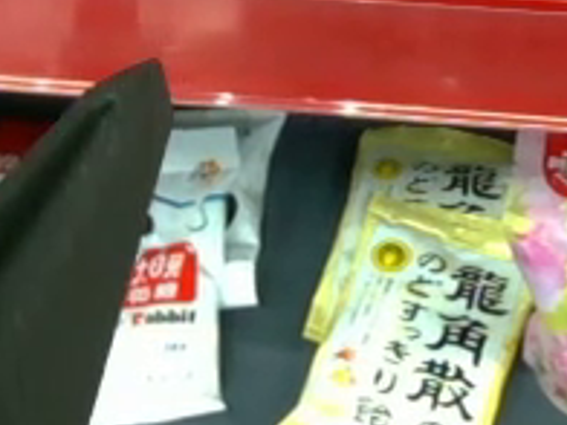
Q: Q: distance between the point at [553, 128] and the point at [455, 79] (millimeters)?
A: 32mm
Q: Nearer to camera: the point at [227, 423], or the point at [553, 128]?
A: the point at [553, 128]
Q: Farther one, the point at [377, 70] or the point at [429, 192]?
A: the point at [429, 192]
